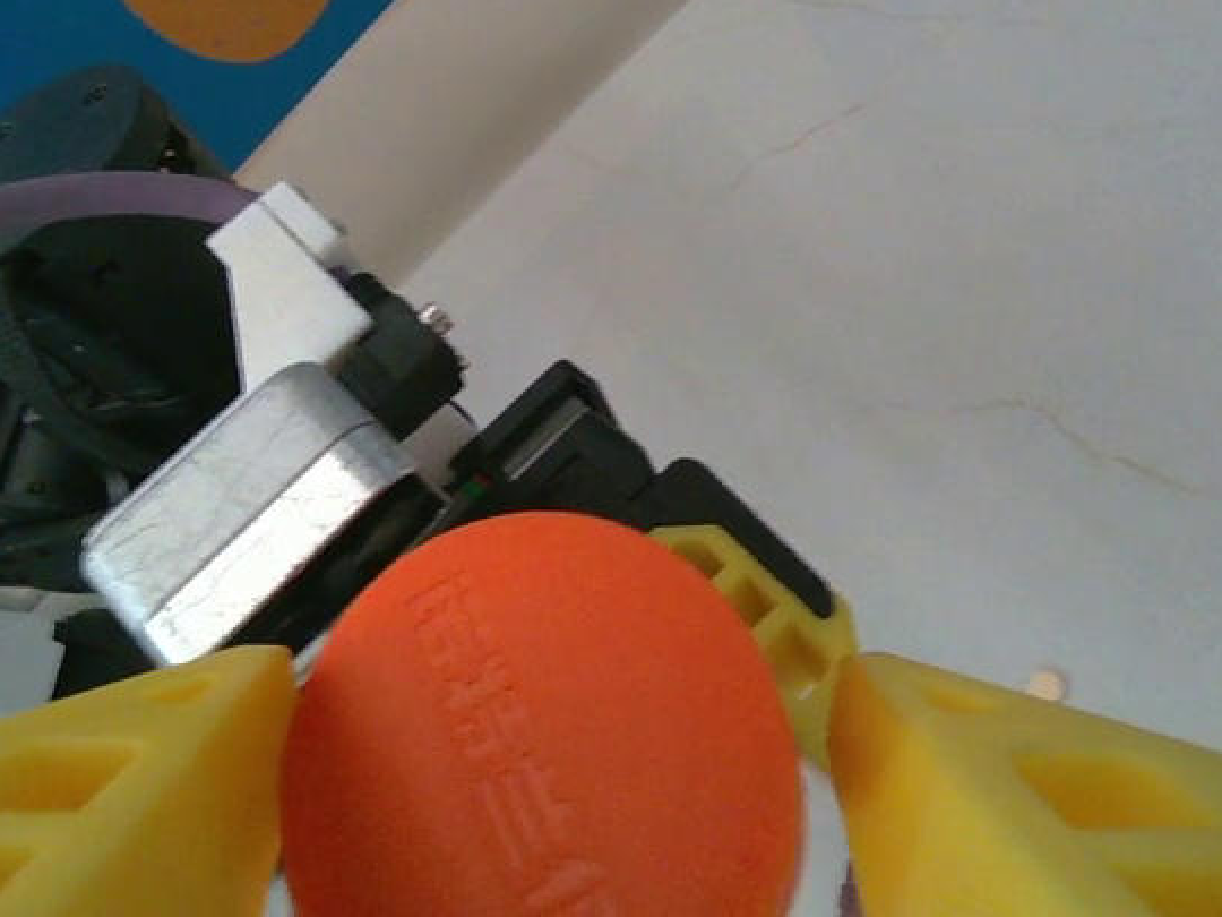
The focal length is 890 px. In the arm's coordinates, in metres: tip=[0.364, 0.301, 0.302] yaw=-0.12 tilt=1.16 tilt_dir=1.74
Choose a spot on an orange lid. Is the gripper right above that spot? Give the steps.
Orange lid: pixel (541, 730)
Where the gripper would land: (567, 691)
Offset right in the image ≈ 0.006 m, after correcting for the viewing angle (in raw pixels, the point is left of the landing spot)
Offset up in the image ≈ -0.007 m
Image right, in the arm's axes = (cos(yaw), sin(yaw)) = (cos(-0.12), sin(-0.12)) = (0.993, -0.120)
Image up, in the arm's axes = (-sin(yaw), cos(yaw)) = (0.120, 0.993)
Move = offset right * image right + offset up * image up = 0.006 * (0.993, -0.120) + (-0.007) * (0.120, 0.993) = (0.005, -0.008) m
Target = tip + move = (0.364, 0.301) + (0.005, -0.008) = (0.369, 0.293) m
Length of the move = sqrt(0.005^2 + (-0.008)^2) = 0.009 m
Lined up (within 0.02 m)? 0.009 < 0.02, so yes
